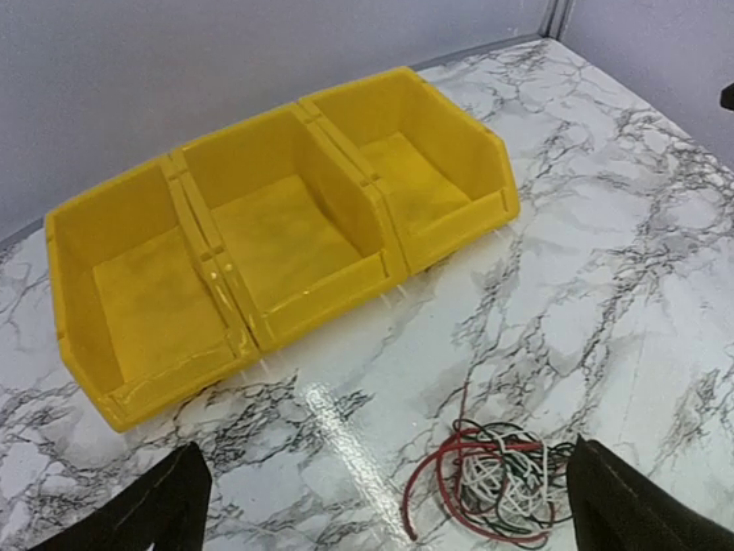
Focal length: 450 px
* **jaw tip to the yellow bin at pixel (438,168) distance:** 36.8 cm
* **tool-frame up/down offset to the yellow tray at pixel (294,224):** 5.9 cm down
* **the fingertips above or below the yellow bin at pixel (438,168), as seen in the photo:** below
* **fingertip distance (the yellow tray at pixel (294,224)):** 31.3 cm
